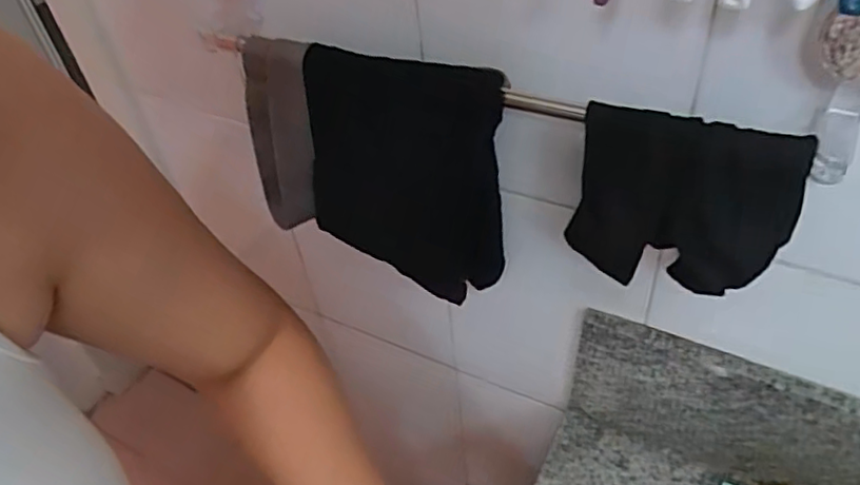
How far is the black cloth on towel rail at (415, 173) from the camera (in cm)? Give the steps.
Endpoints: (438, 63), (440, 298)
Actual size ≈ 19.0 cm
Apparent size = √((440 − 438)² + (298 − 63)²) = 235 px
Focal length ≈ 660 px
Depth = focal length × actual size / apparent size = 660 × 19.0 / 235 = 53.4 cm
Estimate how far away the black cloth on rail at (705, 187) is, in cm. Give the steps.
Endpoints: (582, 179), (801, 214)
Actual size ≈ 14.5 cm
Apparent size = √((801 − 582)² + (214 − 179)²) = 222 px
Depth = focal length × actual size / apparent size = 660 × 14.5 / 222 = 43.1 cm
